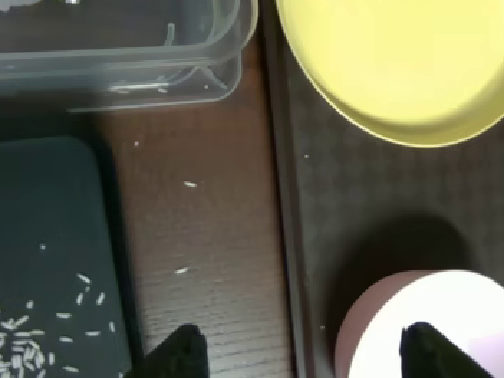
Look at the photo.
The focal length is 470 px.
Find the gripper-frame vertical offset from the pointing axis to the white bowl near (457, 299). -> The up/down offset of the white bowl near (457, 299) from the tool axis, in the tool frame, is 11.8 centimeters down.
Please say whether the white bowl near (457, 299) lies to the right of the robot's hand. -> yes
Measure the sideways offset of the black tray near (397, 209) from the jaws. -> Lining my fingers up with the black tray near (397, 209) takes a sideways move of 6.2 centimeters right.
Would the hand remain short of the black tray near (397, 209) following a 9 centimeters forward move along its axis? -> yes
